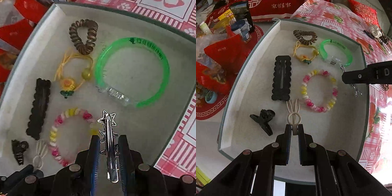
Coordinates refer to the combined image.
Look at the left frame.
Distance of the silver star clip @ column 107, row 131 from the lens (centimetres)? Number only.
12.0
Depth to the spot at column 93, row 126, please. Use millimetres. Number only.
149
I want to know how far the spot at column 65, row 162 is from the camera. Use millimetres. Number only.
156
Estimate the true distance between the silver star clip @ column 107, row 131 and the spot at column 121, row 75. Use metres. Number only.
0.062
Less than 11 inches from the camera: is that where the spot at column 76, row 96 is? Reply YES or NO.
YES.
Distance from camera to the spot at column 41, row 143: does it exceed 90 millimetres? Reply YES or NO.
YES.
